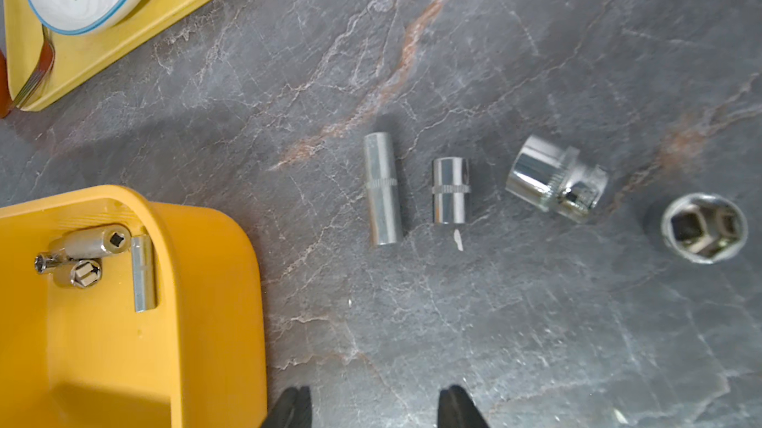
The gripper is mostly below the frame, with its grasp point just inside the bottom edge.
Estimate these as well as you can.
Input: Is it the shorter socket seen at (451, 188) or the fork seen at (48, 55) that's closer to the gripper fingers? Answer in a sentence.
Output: The shorter socket, it's closer.
